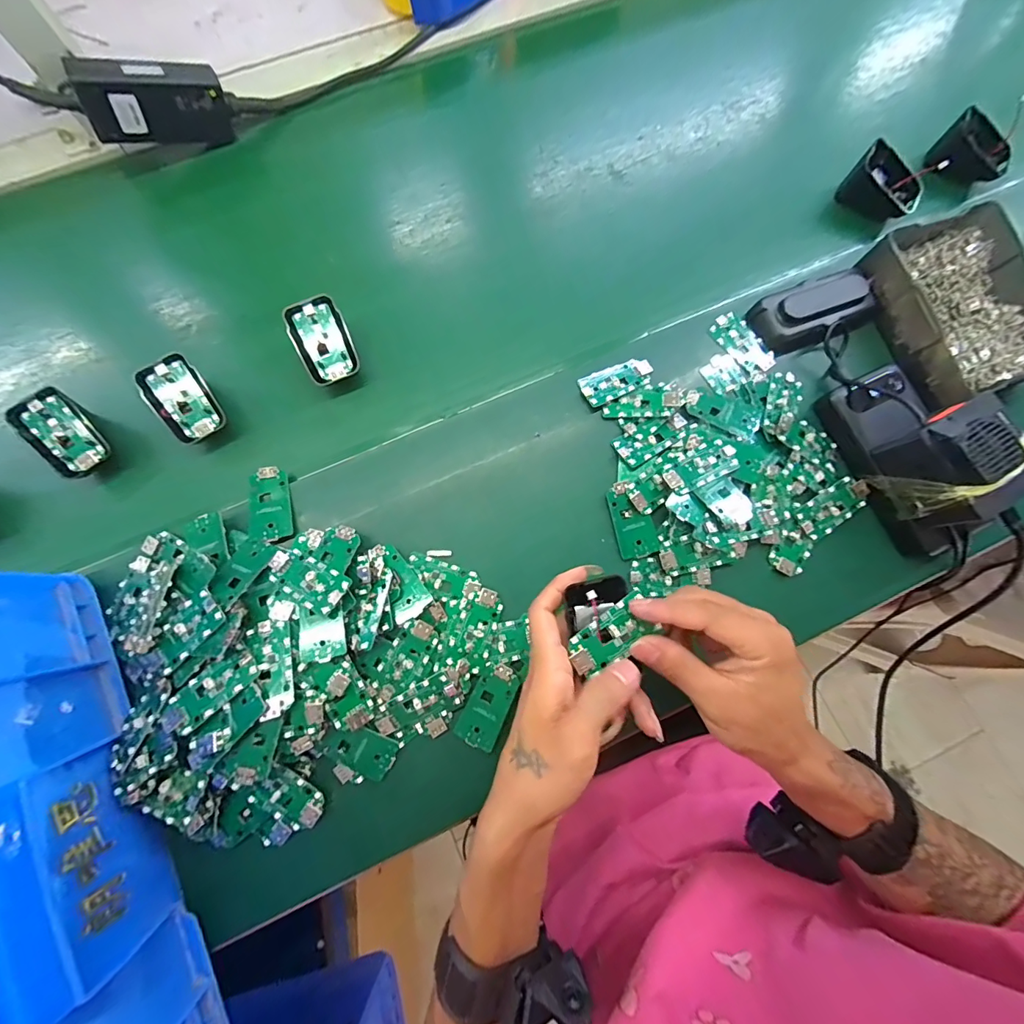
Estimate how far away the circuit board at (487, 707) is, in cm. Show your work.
Edge pixels: (509, 665), (469, 746)
True span ≈ 6.9 cm
Span in pixels = √((509 − 469)² + (746 − 665)²) = 90 px
Focal length ≈ 440 px
Depth = focal length × true span / span in pixels = 440 × 6.9 / 90 = 33.7 cm
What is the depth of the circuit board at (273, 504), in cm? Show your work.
Edge pixels: (271, 466), (271, 542)
True span ≈ 6.2 cm
Span in pixels = 542 − 466 = 76 px
Depth = focal length × true span / span in pixels = 440 × 6.2 / 76 = 35.9 cm
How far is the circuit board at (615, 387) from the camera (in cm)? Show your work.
Edge pixels: (583, 396), (650, 364)
True span ≈ 6.5 cm
Span in pixels = √((650 − 583)² + (396 − 364)²) = 74 px
Depth = focal length × true span / span in pixels = 440 × 6.5 / 74 = 38.6 cm
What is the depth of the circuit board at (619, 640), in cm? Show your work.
Edge pixels: (576, 675), (660, 625)
True span ≈ 6.2 cm
Span in pixels = √((660 − 576)² + (675 − 625)²) = 98 px
Depth = focal length × true span / span in pixels = 440 × 6.2 / 98 = 27.8 cm
